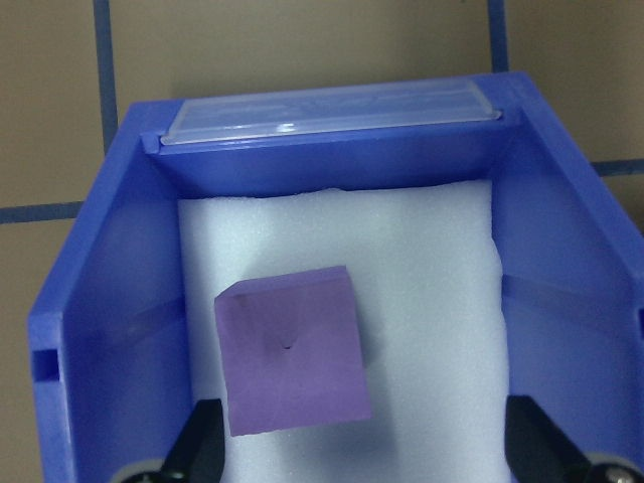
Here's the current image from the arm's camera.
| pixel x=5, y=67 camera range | 11.3 in. |
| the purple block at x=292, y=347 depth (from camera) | 7.7 in. |
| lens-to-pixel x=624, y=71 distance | 10.8 in. |
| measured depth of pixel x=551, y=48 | 10.9 in. |
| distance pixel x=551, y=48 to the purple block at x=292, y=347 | 9.2 in. |
